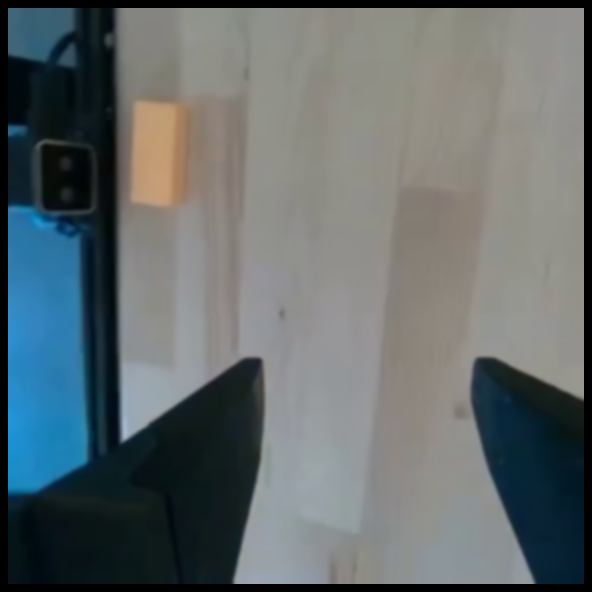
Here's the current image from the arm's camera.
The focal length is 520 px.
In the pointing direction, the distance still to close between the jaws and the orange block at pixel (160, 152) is twenty-four centimetres.
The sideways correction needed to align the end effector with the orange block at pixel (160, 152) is eleven centimetres to the left.
